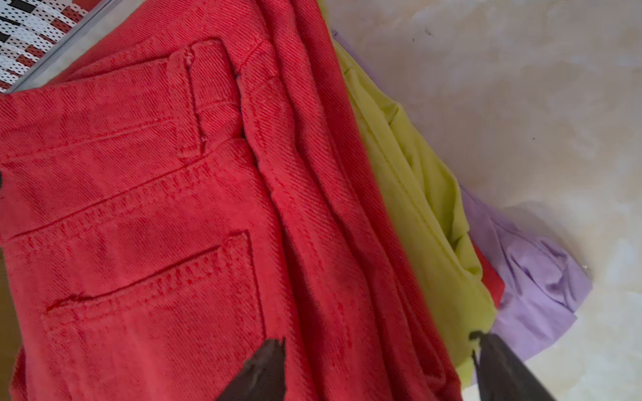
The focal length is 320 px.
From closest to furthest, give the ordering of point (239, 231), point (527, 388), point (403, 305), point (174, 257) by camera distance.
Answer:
1. point (527, 388)
2. point (403, 305)
3. point (239, 231)
4. point (174, 257)

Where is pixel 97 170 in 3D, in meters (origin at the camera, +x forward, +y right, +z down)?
(0.195, -0.117, -0.016)

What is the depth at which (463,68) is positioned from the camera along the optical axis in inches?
7.93

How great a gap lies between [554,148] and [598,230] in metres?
0.049

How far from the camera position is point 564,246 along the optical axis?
16.4 cm

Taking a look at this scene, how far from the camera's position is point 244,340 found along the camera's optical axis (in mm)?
141

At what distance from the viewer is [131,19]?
0.653ft

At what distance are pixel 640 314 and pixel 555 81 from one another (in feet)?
0.418

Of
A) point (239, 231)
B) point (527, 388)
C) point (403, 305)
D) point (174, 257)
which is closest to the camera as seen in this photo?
point (527, 388)

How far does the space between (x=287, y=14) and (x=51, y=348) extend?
0.653 feet

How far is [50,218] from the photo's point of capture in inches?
8.07

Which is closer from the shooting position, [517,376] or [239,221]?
[517,376]

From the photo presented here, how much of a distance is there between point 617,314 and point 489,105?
13.1cm

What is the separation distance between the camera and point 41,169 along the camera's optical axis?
0.207 m

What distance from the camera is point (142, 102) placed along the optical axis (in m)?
0.183

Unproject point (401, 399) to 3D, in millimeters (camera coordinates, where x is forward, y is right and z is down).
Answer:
(106, 27, 61)

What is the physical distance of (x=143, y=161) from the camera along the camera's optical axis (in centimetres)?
18.1

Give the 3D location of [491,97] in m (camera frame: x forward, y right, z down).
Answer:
(0.190, 0.111, -0.063)

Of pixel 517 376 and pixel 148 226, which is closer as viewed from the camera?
pixel 517 376

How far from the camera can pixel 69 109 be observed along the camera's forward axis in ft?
0.648

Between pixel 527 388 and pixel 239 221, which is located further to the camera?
pixel 239 221

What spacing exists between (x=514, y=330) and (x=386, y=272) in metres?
0.097

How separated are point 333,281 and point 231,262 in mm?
51
